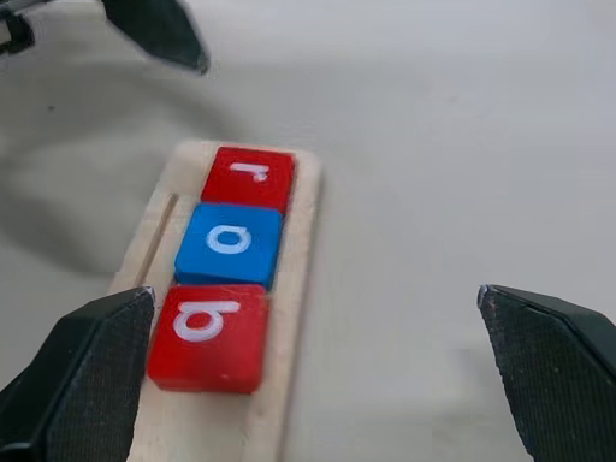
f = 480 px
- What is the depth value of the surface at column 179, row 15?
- 0.154 m
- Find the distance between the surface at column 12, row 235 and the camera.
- 0.164 m
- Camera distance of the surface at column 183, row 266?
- 0.150 m
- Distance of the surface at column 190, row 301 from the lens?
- 0.139 m
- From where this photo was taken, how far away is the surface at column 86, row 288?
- 0.152 m
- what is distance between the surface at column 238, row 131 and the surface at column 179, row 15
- 0.062 m
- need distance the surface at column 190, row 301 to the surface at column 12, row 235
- 0.079 m
